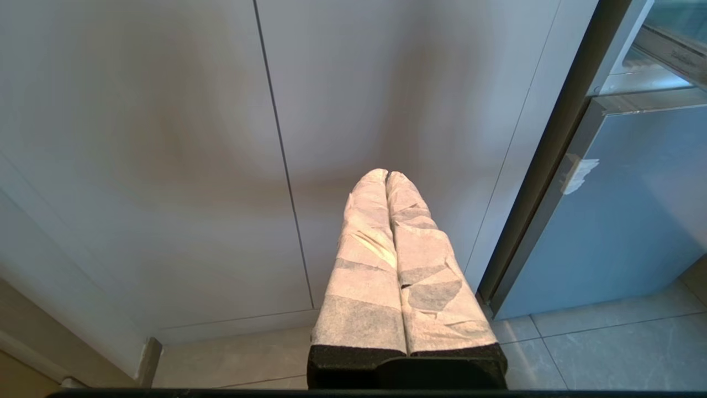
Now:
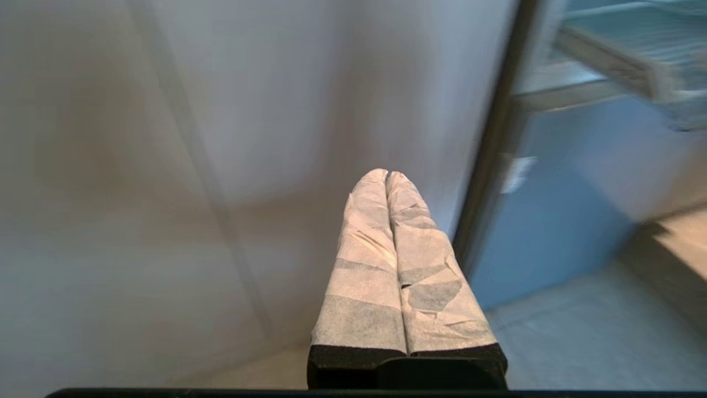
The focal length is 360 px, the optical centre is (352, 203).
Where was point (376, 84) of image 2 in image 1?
[451, 70]
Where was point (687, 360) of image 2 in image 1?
out of view
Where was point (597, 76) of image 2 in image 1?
[685, 82]
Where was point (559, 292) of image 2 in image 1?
[609, 310]
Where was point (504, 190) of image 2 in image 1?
[561, 191]
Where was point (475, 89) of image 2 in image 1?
[549, 86]
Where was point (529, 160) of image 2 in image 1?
[591, 162]
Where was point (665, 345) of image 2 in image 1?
out of view
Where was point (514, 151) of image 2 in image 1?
[582, 153]
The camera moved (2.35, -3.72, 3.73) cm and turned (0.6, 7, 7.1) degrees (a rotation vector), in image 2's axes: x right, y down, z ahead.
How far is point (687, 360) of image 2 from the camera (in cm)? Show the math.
In image 1: out of view, so can't triangulate
Depth by eye ~ 103.1 cm
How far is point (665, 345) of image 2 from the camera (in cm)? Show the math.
In image 1: out of view, so can't triangulate
Depth by eye ~ 105.9 cm
